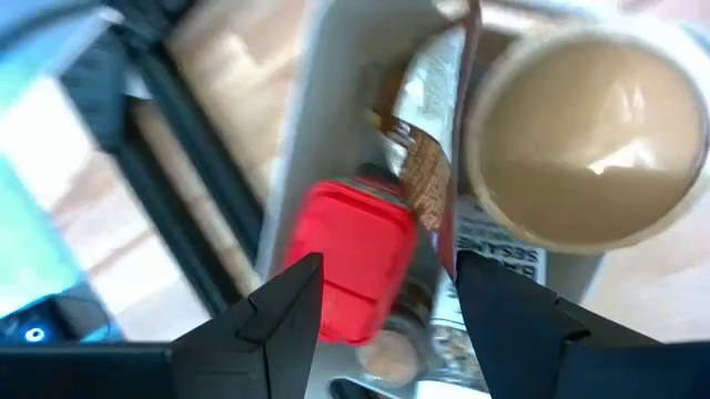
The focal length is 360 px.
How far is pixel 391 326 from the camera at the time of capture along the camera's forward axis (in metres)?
0.175

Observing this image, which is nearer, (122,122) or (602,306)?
(602,306)

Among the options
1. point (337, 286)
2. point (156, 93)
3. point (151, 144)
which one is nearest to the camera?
point (337, 286)

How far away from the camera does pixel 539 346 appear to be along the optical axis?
2.57 inches

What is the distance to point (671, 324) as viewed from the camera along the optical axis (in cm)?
19.7

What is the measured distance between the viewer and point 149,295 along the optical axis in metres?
0.297

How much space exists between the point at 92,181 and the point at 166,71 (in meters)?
0.127

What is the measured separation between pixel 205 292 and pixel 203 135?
11.0 cm

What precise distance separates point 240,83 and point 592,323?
0.229m

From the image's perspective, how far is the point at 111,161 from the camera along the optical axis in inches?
10.79

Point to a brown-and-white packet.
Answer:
(427,122)

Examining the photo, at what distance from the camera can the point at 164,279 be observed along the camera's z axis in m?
0.288

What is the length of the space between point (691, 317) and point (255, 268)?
254mm

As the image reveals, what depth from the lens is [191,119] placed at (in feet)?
0.744

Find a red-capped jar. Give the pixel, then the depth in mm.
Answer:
[354, 257], 144 mm

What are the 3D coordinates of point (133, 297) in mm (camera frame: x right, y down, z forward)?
(-191, 81, 303)

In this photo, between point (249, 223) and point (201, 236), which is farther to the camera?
point (201, 236)

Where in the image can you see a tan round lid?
(587,140)

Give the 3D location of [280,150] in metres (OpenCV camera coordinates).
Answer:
(-0.051, -0.035, 0.236)

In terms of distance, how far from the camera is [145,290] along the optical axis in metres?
0.297
